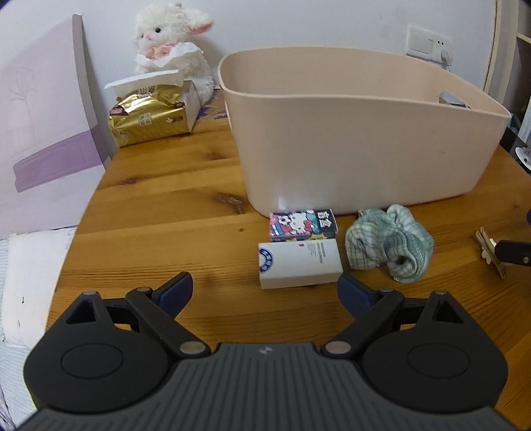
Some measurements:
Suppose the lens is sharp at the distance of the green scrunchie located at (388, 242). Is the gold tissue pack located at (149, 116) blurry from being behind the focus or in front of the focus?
behind the focus
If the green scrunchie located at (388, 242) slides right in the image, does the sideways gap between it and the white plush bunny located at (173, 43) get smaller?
no
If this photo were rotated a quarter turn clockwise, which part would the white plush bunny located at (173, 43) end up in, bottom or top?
top
